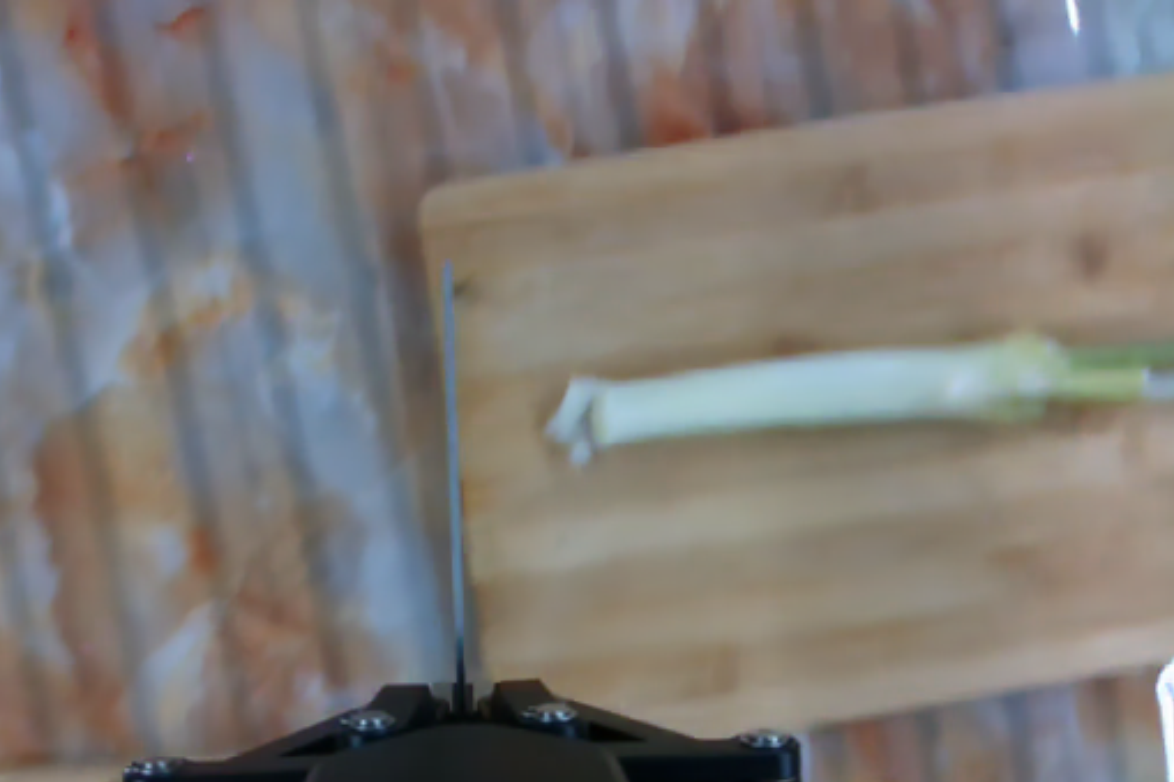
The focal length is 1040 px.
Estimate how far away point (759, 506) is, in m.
0.42
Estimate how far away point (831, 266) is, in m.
0.42
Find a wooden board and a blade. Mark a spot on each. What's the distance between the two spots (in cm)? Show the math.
Wooden board: at (799, 577), depth: about 42.6 cm
Blade: at (450, 324), depth: about 41.3 cm
Offset in the image plane: about 17.5 cm
Depth offset = 42.6 - 41.3 = 1.3 cm
Distance = sqrt(offset in the image plane^2 + depth offset^2) = sqrt(17.5^2 + 1.3^2) = 17.5 cm
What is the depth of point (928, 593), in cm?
42.8
